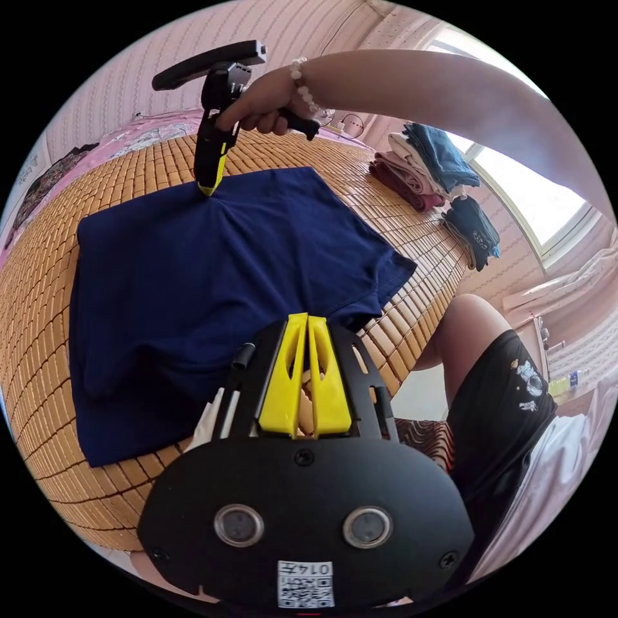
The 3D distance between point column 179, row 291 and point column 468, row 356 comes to 41.4 centimetres.
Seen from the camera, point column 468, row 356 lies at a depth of 23.8 centimetres.
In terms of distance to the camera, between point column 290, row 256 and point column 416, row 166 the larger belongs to point column 416, row 166.
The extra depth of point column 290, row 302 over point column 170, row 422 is 7.5 centimetres.
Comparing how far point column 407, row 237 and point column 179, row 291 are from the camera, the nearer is point column 179, row 291.
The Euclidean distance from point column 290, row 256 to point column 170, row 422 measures 19.3 centimetres.
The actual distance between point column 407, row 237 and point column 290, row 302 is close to 32.4 centimetres.
